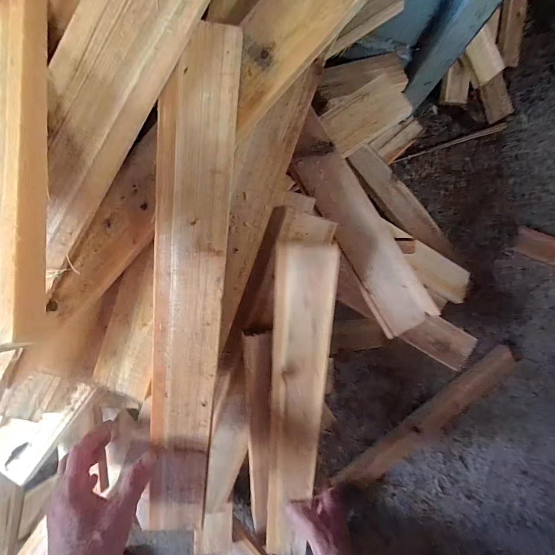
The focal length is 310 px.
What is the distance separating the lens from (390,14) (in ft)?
1.22

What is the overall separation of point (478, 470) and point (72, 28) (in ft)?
2.95

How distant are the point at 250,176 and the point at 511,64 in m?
0.71

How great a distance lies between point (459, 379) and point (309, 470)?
0.40 m

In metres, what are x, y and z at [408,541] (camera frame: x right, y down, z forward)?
(0.260, 0.525, 0.617)

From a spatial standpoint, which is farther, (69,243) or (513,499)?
(513,499)

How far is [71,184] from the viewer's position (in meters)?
0.23

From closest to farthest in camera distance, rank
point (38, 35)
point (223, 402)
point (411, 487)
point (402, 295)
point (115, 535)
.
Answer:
point (38, 35) < point (115, 535) < point (402, 295) < point (223, 402) < point (411, 487)

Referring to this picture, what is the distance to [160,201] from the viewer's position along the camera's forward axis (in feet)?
0.86

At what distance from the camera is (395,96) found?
0.39 m

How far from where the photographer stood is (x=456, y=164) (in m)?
0.67

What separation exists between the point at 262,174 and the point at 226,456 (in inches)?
16.00

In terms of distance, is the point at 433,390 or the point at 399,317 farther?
the point at 433,390

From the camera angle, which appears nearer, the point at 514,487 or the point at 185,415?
the point at 185,415

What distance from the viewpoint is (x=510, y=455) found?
2.120 ft

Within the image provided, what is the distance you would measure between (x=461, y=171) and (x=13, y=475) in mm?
903

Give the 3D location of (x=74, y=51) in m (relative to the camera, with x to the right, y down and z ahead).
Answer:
(-0.136, -0.151, 0.208)

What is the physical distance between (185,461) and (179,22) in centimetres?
39.0

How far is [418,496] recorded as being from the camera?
625 mm

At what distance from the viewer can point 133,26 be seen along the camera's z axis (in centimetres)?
21.0

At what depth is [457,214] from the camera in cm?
66.8

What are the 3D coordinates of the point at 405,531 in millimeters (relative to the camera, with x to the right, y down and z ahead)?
(255, 505, 618)

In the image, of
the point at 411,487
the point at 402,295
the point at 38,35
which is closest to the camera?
the point at 38,35
